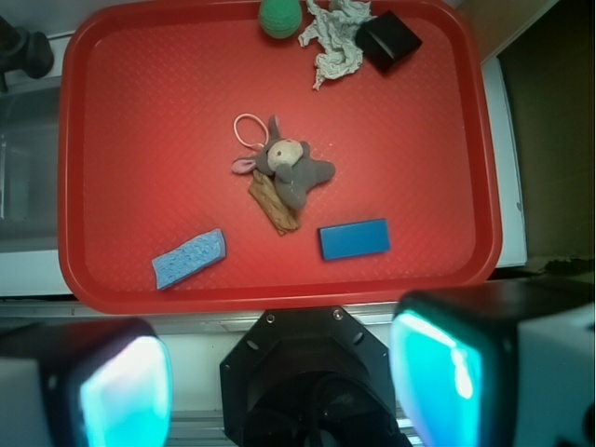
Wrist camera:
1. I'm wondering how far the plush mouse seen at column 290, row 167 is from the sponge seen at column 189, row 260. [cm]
11.9cm
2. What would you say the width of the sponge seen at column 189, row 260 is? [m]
0.027m
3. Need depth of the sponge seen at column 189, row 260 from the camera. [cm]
26.9cm
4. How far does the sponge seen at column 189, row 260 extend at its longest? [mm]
68mm
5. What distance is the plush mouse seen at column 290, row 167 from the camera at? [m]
0.264m
